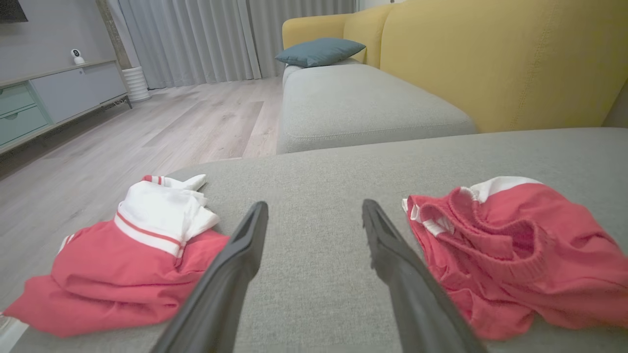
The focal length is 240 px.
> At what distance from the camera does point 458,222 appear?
210 millimeters
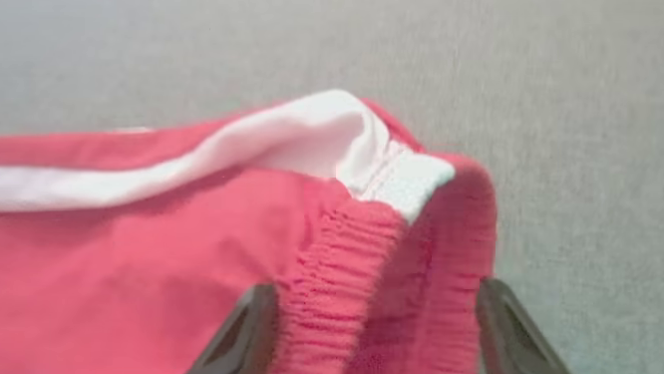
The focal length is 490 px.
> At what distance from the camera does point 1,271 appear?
184 millimeters
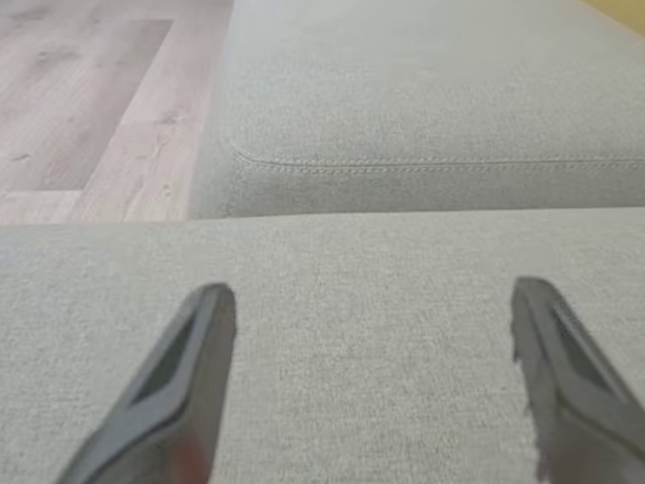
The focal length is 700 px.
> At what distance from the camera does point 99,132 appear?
1503 millimeters
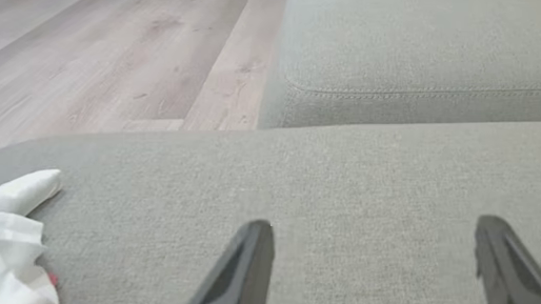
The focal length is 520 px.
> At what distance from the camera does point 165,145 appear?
423 millimeters
